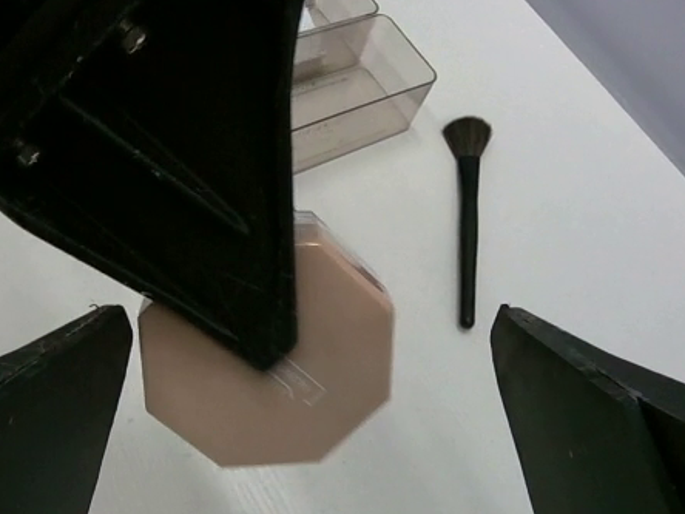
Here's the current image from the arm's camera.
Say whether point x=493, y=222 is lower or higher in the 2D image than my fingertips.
higher
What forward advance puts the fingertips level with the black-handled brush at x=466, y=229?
0.224 meters
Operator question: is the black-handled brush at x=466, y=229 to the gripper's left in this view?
no
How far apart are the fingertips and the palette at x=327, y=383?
0.020 meters
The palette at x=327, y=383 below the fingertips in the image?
yes
